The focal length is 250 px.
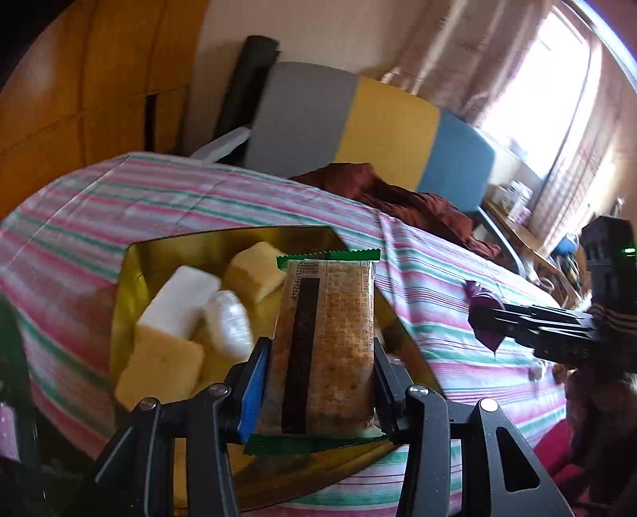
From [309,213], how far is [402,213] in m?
0.29

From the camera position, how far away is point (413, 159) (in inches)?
35.62

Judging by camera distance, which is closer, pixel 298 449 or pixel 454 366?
pixel 298 449

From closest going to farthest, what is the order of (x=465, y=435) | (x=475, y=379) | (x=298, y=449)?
(x=465, y=435) → (x=298, y=449) → (x=475, y=379)

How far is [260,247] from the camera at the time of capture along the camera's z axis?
0.29 m

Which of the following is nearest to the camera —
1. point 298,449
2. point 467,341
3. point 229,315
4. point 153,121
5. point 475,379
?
point 298,449

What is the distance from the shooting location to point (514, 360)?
33.2cm

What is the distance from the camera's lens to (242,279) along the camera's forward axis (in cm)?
27.0

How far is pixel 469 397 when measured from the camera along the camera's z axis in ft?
0.82

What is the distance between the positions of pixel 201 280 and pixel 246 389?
0.21 m

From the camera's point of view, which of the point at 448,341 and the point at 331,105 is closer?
the point at 448,341

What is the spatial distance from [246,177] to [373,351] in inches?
20.05

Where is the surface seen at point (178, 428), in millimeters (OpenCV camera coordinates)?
(-47, 51, 62)

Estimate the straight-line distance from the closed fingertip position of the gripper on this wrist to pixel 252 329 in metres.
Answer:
0.15

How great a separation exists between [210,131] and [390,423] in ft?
4.91

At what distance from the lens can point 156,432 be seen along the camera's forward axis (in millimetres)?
52

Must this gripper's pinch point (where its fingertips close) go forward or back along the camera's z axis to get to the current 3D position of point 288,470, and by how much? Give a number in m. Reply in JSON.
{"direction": "forward", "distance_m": 0.032}

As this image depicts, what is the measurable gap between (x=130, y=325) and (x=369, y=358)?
0.24m

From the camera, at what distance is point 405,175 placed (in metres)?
0.94

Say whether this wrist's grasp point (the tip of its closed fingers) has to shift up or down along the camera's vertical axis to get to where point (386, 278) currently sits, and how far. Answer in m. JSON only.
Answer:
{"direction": "up", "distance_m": 0.034}

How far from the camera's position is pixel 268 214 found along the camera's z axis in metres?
0.42

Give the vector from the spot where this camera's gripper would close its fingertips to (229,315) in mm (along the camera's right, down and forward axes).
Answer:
(-83, 1, 89)

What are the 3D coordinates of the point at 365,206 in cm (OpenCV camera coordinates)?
(11.2, -16.7, 54.0)

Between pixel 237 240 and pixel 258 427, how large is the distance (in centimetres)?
24.9

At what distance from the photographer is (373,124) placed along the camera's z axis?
2.754 feet

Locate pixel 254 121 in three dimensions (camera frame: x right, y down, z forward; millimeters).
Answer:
(-264, -662, 848)

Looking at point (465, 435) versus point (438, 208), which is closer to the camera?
point (465, 435)
